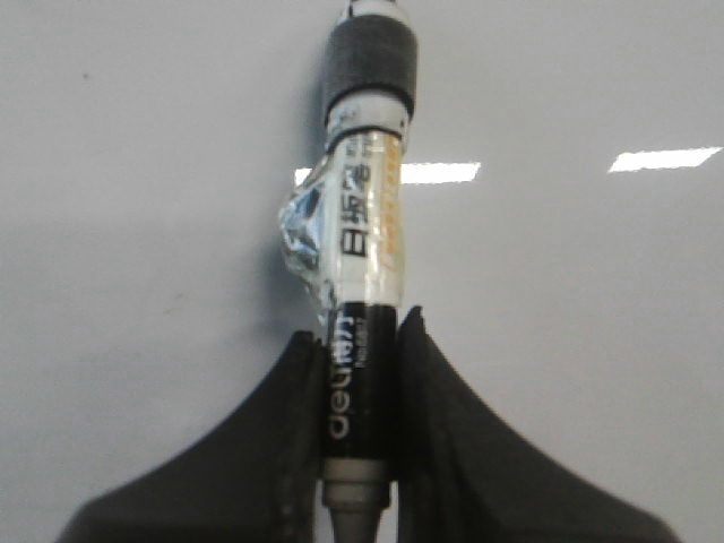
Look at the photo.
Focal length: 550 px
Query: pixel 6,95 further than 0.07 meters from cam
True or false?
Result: True.
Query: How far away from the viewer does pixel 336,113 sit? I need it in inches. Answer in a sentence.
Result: From the lens, pixel 336,113 is about 5.1 inches away.
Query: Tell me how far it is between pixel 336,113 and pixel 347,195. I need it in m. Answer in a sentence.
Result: A string stretched from pixel 336,113 to pixel 347,195 would measure 0.022 meters.
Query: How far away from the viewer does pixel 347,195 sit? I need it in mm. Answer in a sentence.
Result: Seen from the camera, pixel 347,195 lies at a depth of 120 millimeters.
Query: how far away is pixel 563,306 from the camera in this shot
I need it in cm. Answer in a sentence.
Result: From where the picture was taken, pixel 563,306 is about 16.1 centimeters away.
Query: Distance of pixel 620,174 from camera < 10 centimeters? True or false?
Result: False.
